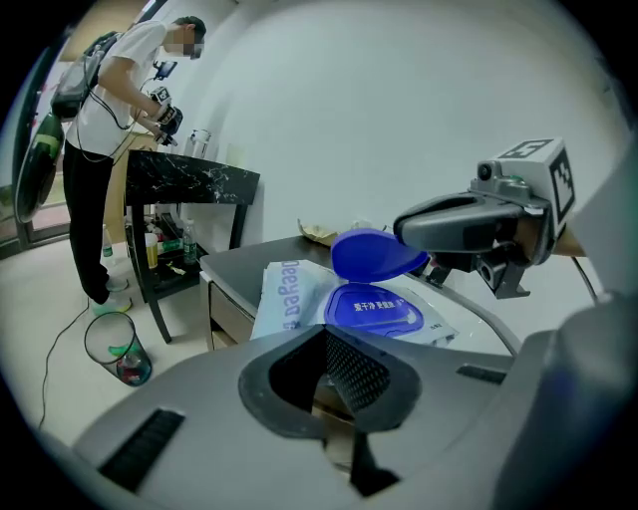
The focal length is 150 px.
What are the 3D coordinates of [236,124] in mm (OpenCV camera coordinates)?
(-463, -715, 610)

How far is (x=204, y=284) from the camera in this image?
0.437 feet

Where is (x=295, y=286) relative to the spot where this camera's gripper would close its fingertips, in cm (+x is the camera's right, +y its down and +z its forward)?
(-2.9, -2.6, 1.1)

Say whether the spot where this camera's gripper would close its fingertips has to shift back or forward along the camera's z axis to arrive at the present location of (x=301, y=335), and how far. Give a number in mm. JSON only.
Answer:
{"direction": "back", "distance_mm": 20}

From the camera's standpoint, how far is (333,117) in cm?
45.2

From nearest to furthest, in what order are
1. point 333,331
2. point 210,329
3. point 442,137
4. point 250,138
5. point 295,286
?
point 333,331, point 295,286, point 210,329, point 442,137, point 250,138

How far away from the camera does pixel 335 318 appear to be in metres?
0.126

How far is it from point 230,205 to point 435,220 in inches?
34.78

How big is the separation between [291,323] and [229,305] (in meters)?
0.065

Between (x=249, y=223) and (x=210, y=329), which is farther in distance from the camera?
(x=249, y=223)

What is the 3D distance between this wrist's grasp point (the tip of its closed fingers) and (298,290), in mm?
37

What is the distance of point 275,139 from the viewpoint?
0.556 m

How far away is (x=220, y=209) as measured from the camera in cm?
76.0

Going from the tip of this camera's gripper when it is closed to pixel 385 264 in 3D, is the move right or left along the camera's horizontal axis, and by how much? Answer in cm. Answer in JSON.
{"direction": "right", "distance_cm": 5.7}

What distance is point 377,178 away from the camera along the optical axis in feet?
1.493

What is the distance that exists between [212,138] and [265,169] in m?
0.560

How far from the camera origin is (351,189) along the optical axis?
496mm

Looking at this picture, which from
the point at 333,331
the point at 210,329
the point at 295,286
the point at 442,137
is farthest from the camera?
the point at 442,137

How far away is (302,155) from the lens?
0.531 m

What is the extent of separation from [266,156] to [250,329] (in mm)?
712

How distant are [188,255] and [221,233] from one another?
25.5 centimetres

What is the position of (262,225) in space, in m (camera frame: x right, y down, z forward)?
(-0.274, -0.131, 0.676)

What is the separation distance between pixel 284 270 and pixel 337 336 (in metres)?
0.072

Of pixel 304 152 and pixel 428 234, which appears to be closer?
pixel 428 234

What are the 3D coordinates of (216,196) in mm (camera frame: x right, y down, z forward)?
(-384, -210, 472)

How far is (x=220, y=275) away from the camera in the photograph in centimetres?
13.0

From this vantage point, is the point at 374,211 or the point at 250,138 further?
the point at 250,138
